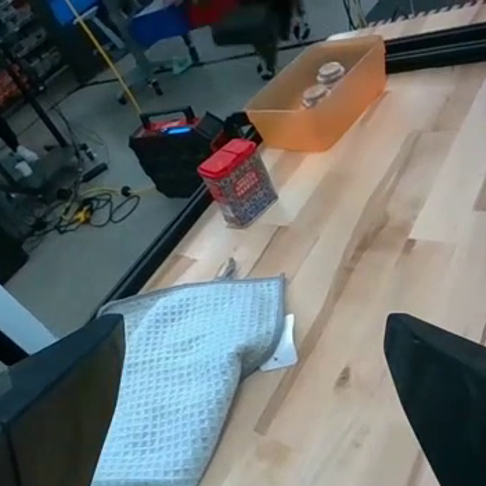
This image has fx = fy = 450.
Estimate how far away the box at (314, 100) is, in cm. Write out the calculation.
True size ~ 20.9 cm
Edges: (266, 145), (382, 39)
Apparent size = sqrt((382 - 266)**2 + (145 - 39)**2) = 157 px
Distance = focal length * true size / apparent size = 450 * 20.9 / 157 = 59.9 cm
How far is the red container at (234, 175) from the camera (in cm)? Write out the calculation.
True size ~ 9.2 cm
Edges: (221, 149), (259, 215)
Apparent size = sqrt((259 - 221)**2 + (215 - 149)**2) = 76 px
Distance = focal length * true size / apparent size = 450 * 9.2 / 76 = 54.5 cm
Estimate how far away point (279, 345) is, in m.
0.388
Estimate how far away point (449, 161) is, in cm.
47.6
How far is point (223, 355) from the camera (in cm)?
37.4
